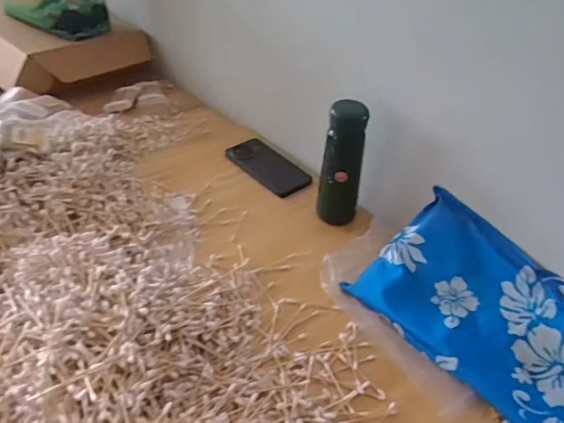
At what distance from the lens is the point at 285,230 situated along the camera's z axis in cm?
73.9

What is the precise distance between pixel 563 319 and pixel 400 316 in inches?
7.20

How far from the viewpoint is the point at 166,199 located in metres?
0.770

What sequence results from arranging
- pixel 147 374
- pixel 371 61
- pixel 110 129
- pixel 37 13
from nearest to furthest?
1. pixel 147 374
2. pixel 371 61
3. pixel 110 129
4. pixel 37 13

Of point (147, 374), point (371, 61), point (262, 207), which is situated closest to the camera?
point (147, 374)

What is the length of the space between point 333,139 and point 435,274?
0.223m

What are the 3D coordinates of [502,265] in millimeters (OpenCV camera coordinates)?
(269, 66, 591)

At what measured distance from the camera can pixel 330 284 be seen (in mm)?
640

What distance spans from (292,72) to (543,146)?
40.1cm

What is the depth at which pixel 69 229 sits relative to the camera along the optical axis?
68.9 centimetres

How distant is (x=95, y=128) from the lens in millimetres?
840

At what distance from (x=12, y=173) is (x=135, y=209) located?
0.176m

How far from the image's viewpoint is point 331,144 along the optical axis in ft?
2.233

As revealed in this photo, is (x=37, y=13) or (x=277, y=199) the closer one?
(x=277, y=199)

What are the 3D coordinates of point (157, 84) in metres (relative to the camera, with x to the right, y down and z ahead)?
(-0.252, -0.259, 1.040)

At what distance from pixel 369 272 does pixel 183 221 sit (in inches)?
10.93

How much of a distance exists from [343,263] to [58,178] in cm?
41.7

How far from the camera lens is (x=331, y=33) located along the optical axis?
707mm

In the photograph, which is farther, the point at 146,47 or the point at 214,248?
the point at 146,47

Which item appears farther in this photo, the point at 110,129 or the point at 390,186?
the point at 110,129

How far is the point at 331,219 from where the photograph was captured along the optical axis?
747 millimetres

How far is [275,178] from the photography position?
0.815 metres

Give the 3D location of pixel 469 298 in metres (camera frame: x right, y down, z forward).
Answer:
(0.231, 0.108, 0.603)
